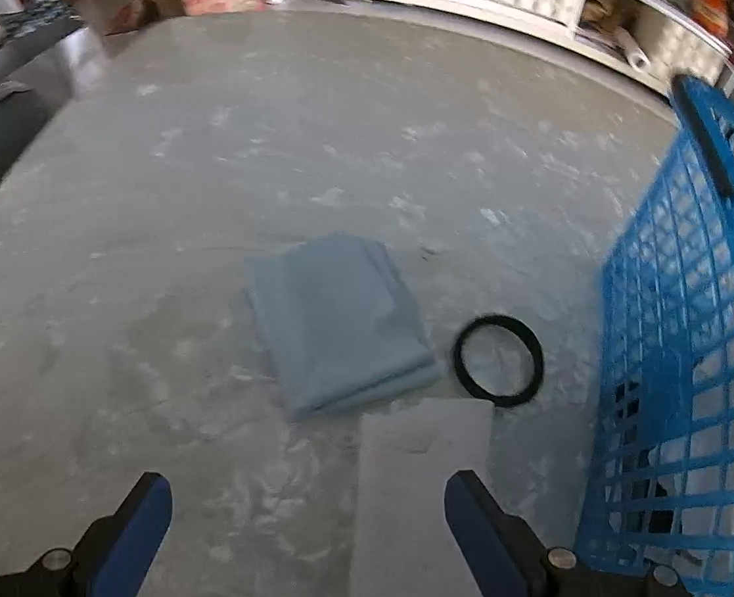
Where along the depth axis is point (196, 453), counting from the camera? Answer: I'd say 13.8cm.
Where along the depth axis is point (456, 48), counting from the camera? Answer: I'd say 28.4cm.
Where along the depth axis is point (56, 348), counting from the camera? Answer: I'd say 15.6cm.
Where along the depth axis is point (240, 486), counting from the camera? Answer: I'd say 13.3cm.
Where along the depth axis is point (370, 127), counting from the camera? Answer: I'd say 22.5cm.
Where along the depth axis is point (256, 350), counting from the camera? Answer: I'd say 15.7cm.
